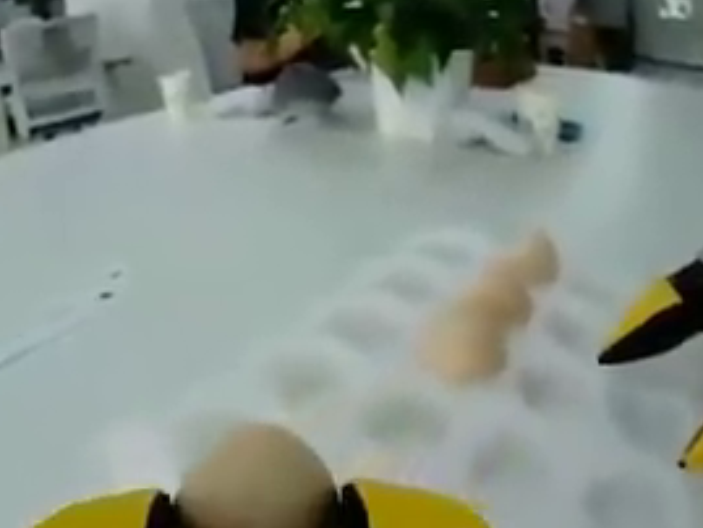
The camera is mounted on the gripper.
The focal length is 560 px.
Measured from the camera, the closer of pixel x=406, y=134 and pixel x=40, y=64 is pixel x=406, y=134.
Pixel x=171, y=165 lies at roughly 65.7 centimeters from the camera.
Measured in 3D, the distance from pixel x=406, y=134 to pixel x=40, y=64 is 237.3 centimeters.
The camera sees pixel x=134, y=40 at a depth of 280.3 centimeters.
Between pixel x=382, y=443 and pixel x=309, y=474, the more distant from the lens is pixel x=382, y=443.
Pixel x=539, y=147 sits 68.4 centimeters from the camera.
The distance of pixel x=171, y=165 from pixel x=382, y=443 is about 54.1 centimeters.
